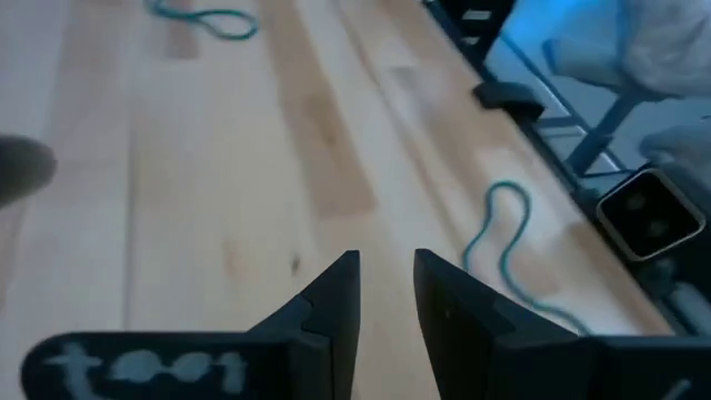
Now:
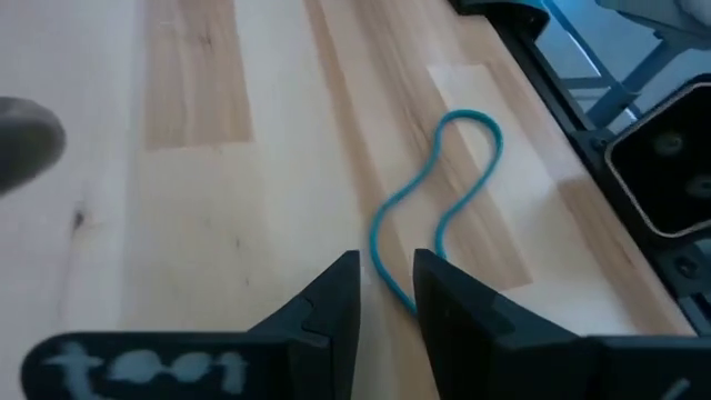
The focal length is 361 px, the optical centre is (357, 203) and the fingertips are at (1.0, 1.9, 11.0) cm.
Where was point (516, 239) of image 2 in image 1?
[546, 265]
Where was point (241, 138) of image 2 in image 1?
[370, 207]
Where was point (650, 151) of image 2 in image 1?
[625, 207]
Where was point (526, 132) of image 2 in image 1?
[541, 192]
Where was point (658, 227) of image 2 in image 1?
[636, 253]
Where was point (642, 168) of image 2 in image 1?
[622, 216]
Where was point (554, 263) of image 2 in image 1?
[573, 280]
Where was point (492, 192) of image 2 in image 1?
[528, 235]
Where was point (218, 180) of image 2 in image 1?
[364, 237]
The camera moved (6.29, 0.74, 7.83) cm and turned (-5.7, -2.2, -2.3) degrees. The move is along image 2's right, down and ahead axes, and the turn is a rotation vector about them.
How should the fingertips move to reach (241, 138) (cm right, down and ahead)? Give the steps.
Match in image 1: (370, 207)
Lens distortion: small
Corrected for the turn = (370, 207) rotated by (5.7, 2.2, 2.3) degrees = (385, 172)
Shift in x = 385 - 241 = 144 px
Pixels from centre = 385 - 357 = 28 px
Depth = (focal length · move right - pixels from centre · move ahead) / shift = (361 · 6.29 - 28 · 7.83) / 144 = (2270.69 - 219.24) / 144 = 2051.45 / 144 = 14.2 cm
Right of the camera = (x - centre x) · depth / focal length = (241 - 357) · 14.2 / 361 = -4.6 cm
Down from the camera = (y - centre y) · depth / focal length = (138 - 203) · 14.2 / 361 = -2.6 cm
From the fingertips = (right, down, depth) - fingertips = (-4.6, -2.6, 14.2) - (1.0, 1.9, 11.0) = (-5.6, -4.5, 3.2) cm
Between the fingers? no
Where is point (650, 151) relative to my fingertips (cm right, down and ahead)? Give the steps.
Match in image 1: (625, 207)
Lens distortion: small
Corrected for the turn = (625, 207) rotated by (5.7, 2.2, 2.3) degrees = (648, 182)
Shift in y = 182 - 151 = 31 px
Pixels from centre = 182 - 203 = -21 px
Depth = (focal length · move down - pixels from centre · move ahead) / shift = (361 · 0.74 - (-21) · 7.83) / 31 = (267.14 - (-164.43)) / 31 = 431.57 / 31 = 13.9 cm
Right of the camera = (x - centre x) · depth / focal length = (650 - 357) · 13.9 / 361 = 11.3 cm
Down from the camera = (y - centre y) · depth / focal length = (151 - 203) · 13.9 / 361 = -2.0 cm
From the fingertips = (right, down, depth) - fingertips = (11.3, -2.0, 13.9) - (1.0, 1.9, 11.0) = (10.3, -3.9, 2.9) cm
Between the fingers? no
